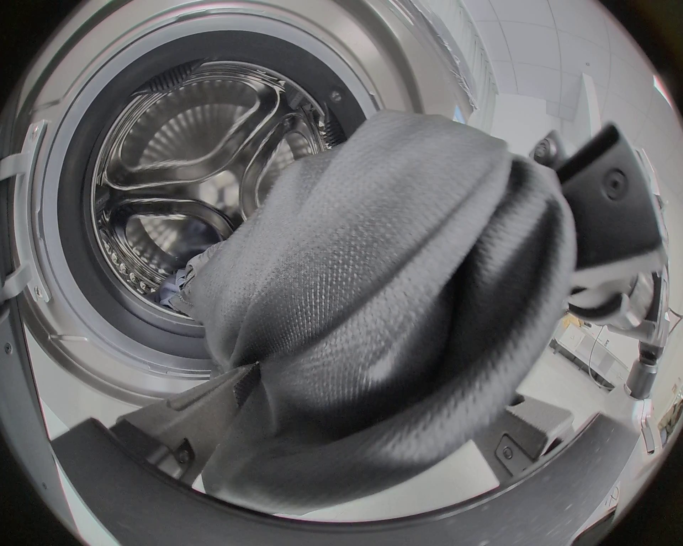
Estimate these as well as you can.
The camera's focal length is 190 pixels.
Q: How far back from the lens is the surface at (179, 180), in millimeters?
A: It's about 251 millimeters away.
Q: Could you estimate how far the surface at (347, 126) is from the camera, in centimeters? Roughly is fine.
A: 16 centimeters or so.
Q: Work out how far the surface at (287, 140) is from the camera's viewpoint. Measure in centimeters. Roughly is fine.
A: It's 36 centimeters away.
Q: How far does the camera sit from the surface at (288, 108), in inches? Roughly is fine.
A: Its depth is about 12 inches.
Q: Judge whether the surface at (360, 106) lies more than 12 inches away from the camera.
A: No.
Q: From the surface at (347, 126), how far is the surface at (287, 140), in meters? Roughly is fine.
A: Around 0.29 meters.
